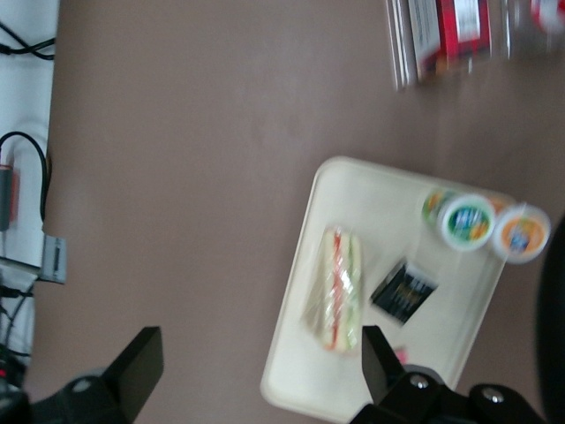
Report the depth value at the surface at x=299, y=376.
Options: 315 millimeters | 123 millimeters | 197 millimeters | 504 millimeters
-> 504 millimeters
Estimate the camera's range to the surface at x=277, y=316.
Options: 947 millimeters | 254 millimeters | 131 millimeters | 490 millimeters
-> 490 millimeters
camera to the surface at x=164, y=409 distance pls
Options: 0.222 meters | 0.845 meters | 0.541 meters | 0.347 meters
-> 0.541 meters
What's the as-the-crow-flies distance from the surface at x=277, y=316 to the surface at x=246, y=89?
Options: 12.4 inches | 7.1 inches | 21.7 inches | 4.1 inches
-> 12.4 inches
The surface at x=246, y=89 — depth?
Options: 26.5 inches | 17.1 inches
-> 17.1 inches
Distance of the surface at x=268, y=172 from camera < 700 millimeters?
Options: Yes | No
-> Yes
